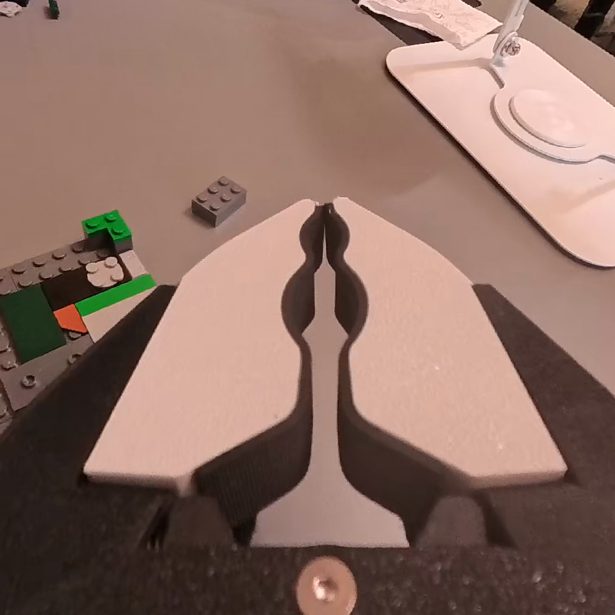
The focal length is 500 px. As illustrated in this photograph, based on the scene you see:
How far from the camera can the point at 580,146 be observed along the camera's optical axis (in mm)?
330

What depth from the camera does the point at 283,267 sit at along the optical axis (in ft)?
0.331

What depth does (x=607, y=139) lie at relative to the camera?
1.143 feet

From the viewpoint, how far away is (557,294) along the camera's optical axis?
0.888ft

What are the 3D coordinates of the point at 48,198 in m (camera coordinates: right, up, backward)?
(-0.126, 0.056, -0.245)

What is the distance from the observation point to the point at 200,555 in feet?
0.186

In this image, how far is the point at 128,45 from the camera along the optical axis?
317 millimetres

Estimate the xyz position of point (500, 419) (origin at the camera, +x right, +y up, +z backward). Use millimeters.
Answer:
(27, -15, -73)

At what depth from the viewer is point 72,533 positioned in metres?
0.063

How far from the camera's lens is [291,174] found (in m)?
0.282

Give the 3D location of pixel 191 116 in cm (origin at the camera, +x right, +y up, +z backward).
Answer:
(-7.0, 11.8, -29.3)

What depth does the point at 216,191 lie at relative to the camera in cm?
25.7
